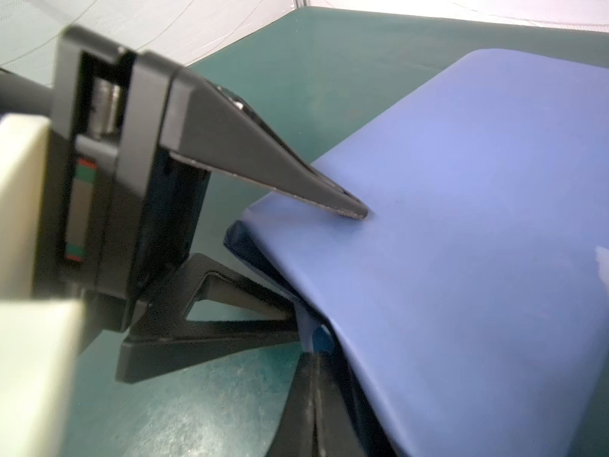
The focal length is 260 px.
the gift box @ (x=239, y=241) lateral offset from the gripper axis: left: 4 centimeters
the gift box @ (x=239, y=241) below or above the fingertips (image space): above
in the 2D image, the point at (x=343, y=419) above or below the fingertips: below
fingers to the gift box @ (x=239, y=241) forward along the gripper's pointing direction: 5 centimeters
